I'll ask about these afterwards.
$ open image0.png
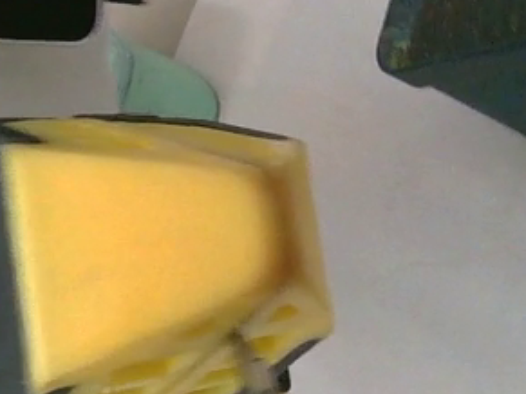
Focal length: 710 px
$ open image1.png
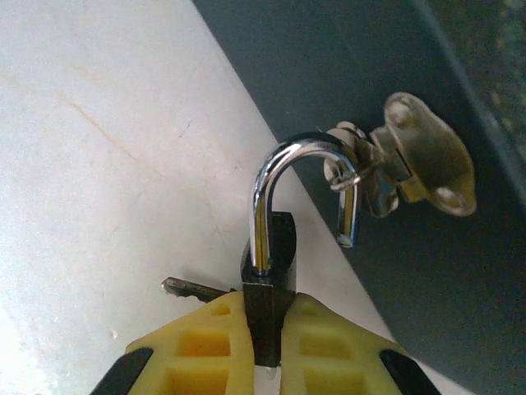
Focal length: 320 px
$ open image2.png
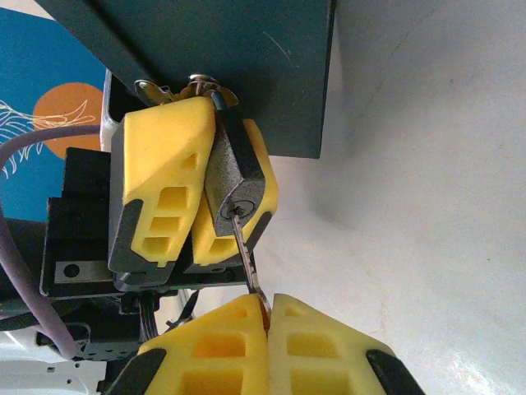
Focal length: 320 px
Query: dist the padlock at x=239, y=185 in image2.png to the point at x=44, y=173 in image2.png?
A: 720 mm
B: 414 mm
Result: A
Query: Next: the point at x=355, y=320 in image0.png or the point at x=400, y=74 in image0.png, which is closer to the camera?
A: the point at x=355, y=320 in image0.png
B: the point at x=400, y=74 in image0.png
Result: B
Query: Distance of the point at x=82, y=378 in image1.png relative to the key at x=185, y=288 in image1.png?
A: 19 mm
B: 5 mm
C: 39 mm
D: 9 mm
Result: C
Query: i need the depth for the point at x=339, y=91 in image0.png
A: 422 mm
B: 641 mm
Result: A
